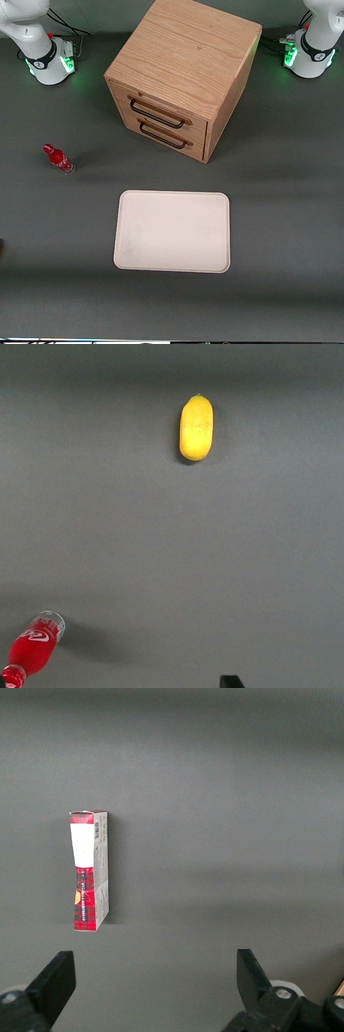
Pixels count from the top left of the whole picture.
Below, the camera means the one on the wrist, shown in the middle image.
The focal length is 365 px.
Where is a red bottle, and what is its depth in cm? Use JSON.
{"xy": [35, 646], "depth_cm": 48.0}
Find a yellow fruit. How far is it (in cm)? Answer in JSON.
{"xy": [196, 427], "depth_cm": 49.8}
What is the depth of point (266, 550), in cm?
58.0
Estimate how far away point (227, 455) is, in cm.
55.3
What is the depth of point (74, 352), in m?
0.526
